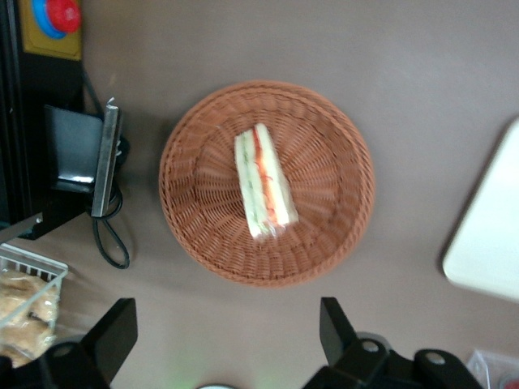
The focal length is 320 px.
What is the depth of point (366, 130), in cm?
44.4
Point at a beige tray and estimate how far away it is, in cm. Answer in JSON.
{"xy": [486, 244], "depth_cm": 47.6}
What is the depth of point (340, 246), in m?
0.446
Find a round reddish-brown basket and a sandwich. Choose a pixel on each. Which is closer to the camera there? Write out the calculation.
Round reddish-brown basket: at (187, 220), depth ~ 48.0 cm
Sandwich: at (263, 182), depth ~ 39.1 cm
Depths: 39.1 < 48.0
Answer: sandwich
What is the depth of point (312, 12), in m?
0.405
